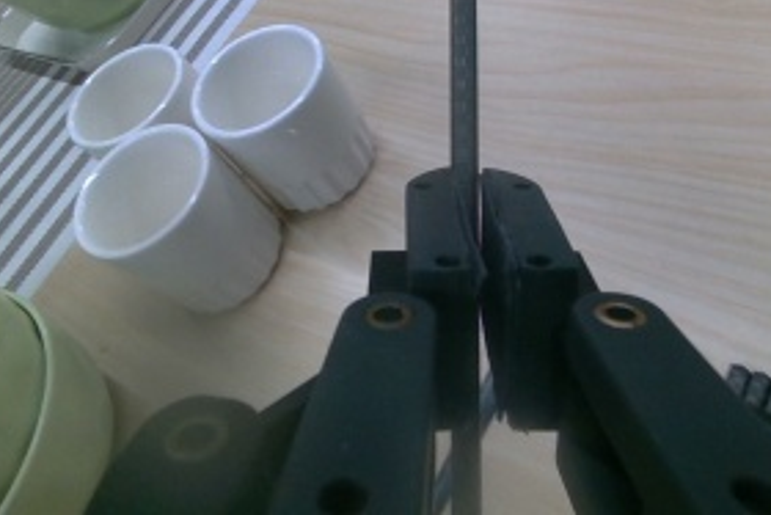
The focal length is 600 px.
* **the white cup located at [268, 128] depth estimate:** 238 mm
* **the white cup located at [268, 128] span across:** 58 mm
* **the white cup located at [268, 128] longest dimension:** 87 mm
